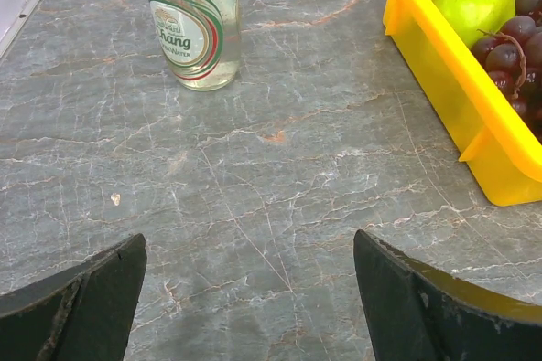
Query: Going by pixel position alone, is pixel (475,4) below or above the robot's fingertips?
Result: above
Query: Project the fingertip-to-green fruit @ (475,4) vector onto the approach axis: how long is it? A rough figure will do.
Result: about 194 millimeters
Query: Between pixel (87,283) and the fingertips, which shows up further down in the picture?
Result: pixel (87,283)
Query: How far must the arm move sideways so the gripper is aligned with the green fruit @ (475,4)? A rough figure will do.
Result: 166 millimeters to the right
